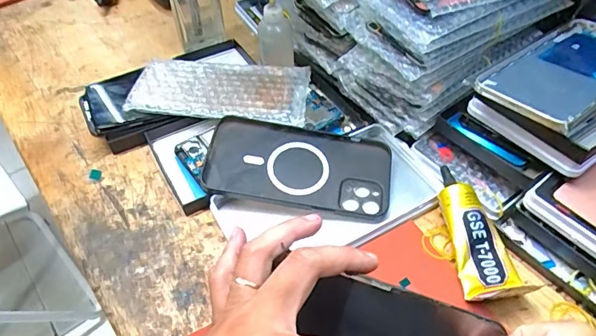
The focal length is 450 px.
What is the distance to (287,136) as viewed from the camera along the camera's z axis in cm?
41.3

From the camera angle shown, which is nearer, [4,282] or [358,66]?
[358,66]

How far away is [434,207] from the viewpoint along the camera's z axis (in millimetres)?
379

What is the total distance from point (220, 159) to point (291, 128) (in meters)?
0.072

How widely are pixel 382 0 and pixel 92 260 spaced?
308mm

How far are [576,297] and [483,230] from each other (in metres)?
0.078

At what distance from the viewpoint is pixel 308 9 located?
0.437 m

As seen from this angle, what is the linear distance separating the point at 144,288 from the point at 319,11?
0.919 feet

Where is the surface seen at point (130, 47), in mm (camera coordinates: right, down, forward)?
(-203, -146, 544)

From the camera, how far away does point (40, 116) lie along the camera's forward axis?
466mm

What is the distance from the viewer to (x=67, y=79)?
0.503 metres

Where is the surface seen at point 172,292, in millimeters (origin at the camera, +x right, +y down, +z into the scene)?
(-95, 95, 340)

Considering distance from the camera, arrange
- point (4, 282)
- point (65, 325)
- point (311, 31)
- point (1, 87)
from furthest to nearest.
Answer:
1. point (4, 282)
2. point (65, 325)
3. point (1, 87)
4. point (311, 31)

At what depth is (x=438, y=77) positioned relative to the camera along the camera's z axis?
1.198 feet

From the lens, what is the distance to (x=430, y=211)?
0.379m

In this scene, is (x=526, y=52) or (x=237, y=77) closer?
(x=526, y=52)

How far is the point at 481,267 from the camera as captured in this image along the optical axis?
1.091ft

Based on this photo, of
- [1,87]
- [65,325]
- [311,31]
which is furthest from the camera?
[65,325]

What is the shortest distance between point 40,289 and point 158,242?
3.131 ft

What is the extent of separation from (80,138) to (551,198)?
42.3 cm

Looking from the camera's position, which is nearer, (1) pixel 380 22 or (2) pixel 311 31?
(1) pixel 380 22

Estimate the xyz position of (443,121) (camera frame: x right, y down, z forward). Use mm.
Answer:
(128, -40, 394)

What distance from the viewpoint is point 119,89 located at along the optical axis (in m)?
0.453
